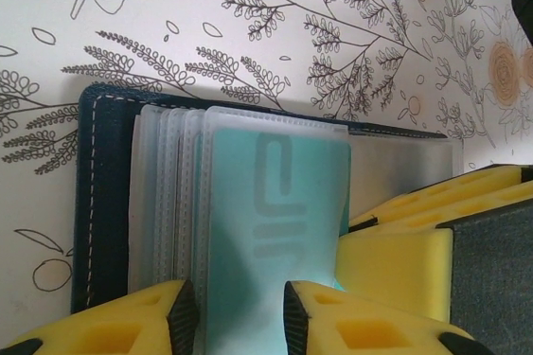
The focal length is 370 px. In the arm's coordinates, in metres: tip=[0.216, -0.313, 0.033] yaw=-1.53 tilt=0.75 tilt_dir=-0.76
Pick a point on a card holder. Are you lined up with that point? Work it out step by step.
Card holder: at (109, 109)
Going straight down, the gripper lands at: (227, 291)
Error right in the picture ≈ -0.028 m
Error up in the picture ≈ 0.048 m
Picture right, in the arm's axes = (cos(yaw), sin(yaw)) = (cos(-1.53), sin(-1.53)) = (0.041, -0.999)
Picture up, in the arm's axes = (-sin(yaw), cos(yaw)) = (0.999, 0.041)
Move = error right * picture right + error up * picture up = -0.028 * (0.041, -0.999) + 0.048 * (0.999, 0.041) = (0.047, 0.030) m
New position = tip + move = (0.216, -0.313) + (0.047, 0.030) = (0.263, -0.283) m
Length of the move = sqrt(0.047^2 + 0.030^2) = 0.056 m
Lined up (within 0.02 m)? 0.056 >= 0.02, so no
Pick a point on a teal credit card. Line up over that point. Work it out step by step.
Teal credit card: at (279, 186)
Going straight down, the gripper lands at: (227, 291)
Error right in the picture ≈ 0.018 m
Error up in the picture ≈ 0.027 m
Picture right, in the arm's axes = (cos(yaw), sin(yaw)) = (cos(-1.53), sin(-1.53)) = (0.041, -0.999)
Picture up, in the arm's axes = (-sin(yaw), cos(yaw)) = (0.999, 0.041)
Move = error right * picture right + error up * picture up = 0.018 * (0.041, -0.999) + 0.027 * (0.999, 0.041) = (0.028, -0.017) m
New position = tip + move = (0.216, -0.313) + (0.028, -0.017) = (0.244, -0.330) m
Length of the move = sqrt(0.028^2 + (-0.017)^2) = 0.033 m
Lined up before the move (within 0.02 m)? 0.033 >= 0.02, so no
